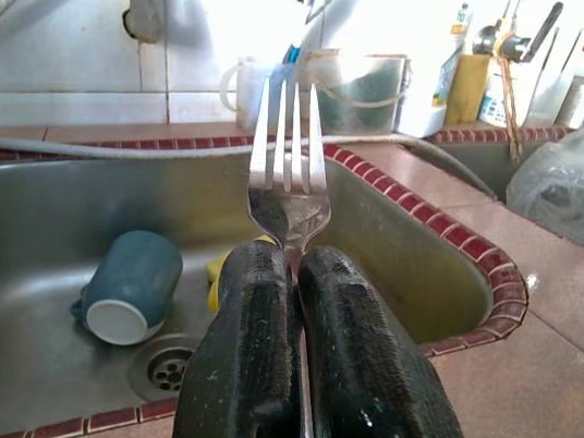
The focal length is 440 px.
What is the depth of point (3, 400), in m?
0.357
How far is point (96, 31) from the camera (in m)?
0.452
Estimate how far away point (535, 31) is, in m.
0.545
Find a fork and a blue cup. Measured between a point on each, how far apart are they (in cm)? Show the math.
Fork: at (287, 202), depth ≈ 12.8 cm
Blue cup: at (122, 305), depth ≈ 37.9 cm
Gap across the image ≈ 14.8 cm
Depth gap = 37.9 - 12.8 = 25.1 cm
Total distance = √(gap across the image² + depth gap²) = √(14.8² + 25.1²) = 29.1 cm
